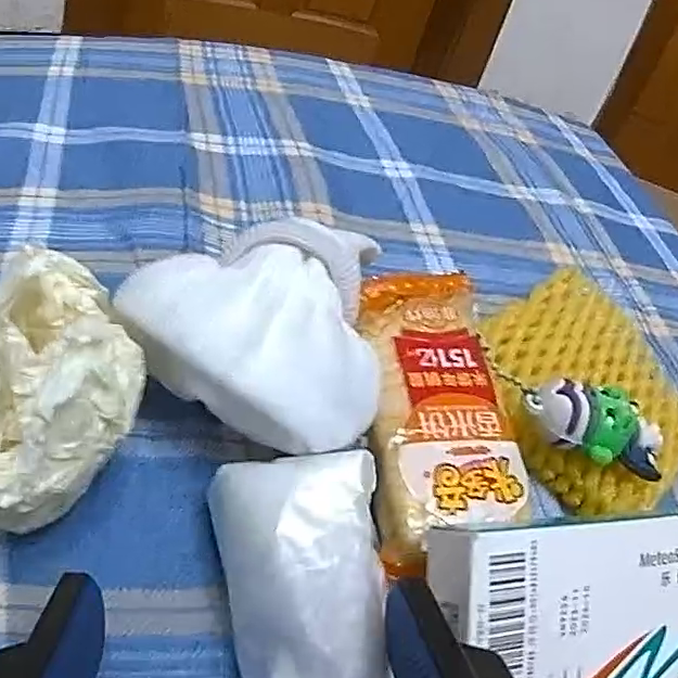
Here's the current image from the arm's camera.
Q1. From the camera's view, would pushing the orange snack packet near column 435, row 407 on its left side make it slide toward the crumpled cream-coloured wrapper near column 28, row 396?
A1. no

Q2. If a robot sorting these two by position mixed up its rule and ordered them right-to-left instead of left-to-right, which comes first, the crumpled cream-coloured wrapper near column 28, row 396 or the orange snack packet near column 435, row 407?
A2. the orange snack packet

